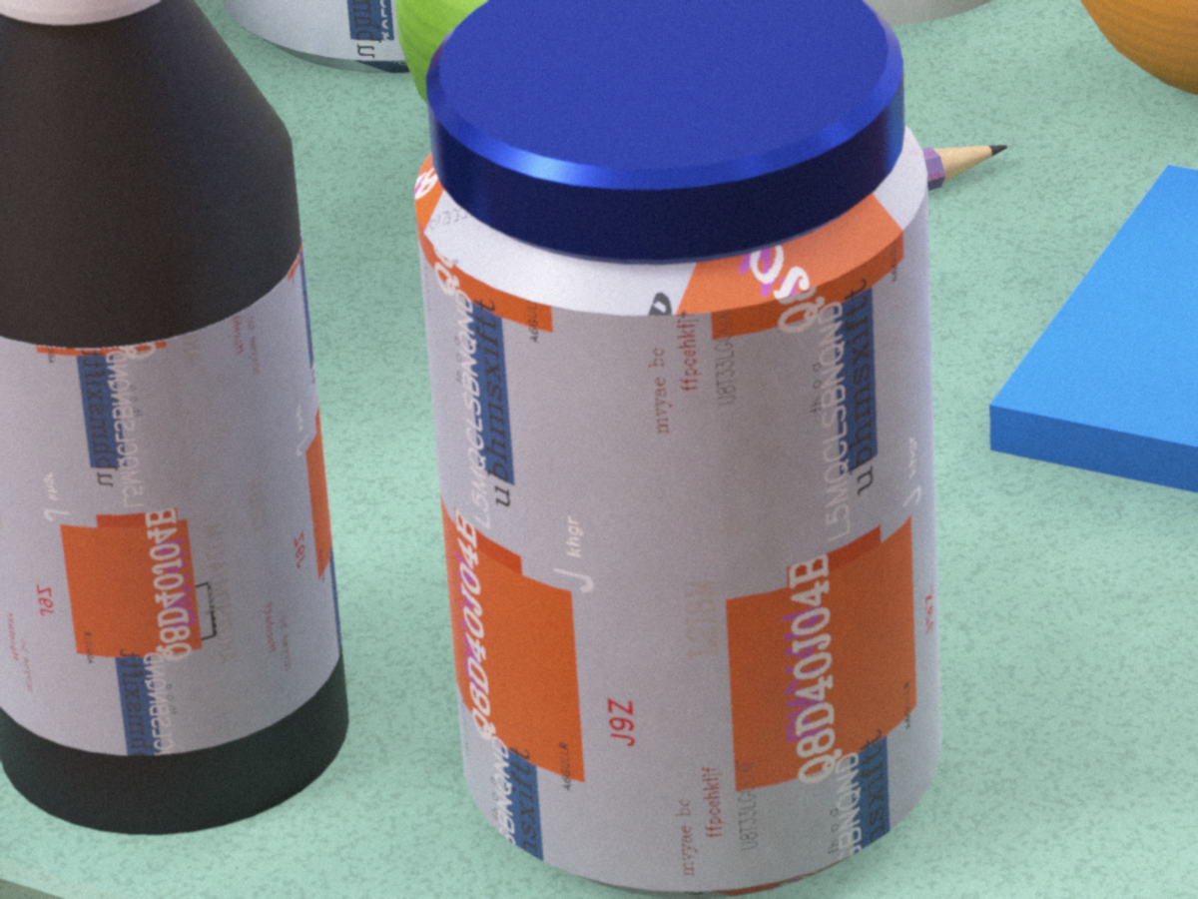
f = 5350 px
Q: distance between the jar at 684,433 and the spot at pixel 762,830? Answer in cm. Leave out the unit. -> 7.0
I need to know which of the spot at pixel 939,440 and the spot at pixel 182,58 is farther from the camera. -> spot at pixel 939,440
depth of the spot at pixel 1136,199 relative to the spot at pixel 503,30, how much more
Answer in cm. Leave out the unit. -> 19.5
Estimate the distance between the camera and the jar at 684,433. Answer in cm. Leave out the unit. -> 73.2
the depth at the spot at pixel 722,715? Answer in cm. Leave out the unit. -> 75.8
Work out how far the spot at pixel 762,830 is from the camera's viewpoint. Answer in cm. Leave out the unit. -> 77.0
What is the depth value of the spot at pixel 314,860? Answer in cm. Leave out the unit. -> 79.6
Calculate the distance from the spot at pixel 722,715 to the spot at pixel 1136,199. Answer in cm. Leave out the unit. -> 21.9
